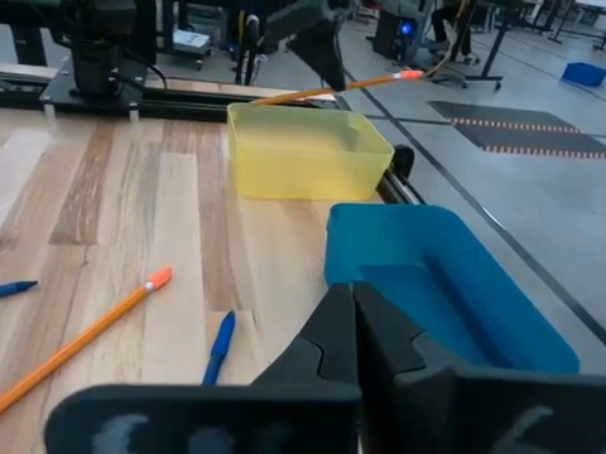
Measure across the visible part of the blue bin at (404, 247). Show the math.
Real span ≈ 20.1 cm
Edge pixels: (331, 214), (572, 350)
Apparent span = √((572 − 331)² + (350 − 214)²) = 277 px
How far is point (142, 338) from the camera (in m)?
0.29
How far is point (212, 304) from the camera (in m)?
0.33
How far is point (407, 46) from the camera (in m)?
4.58
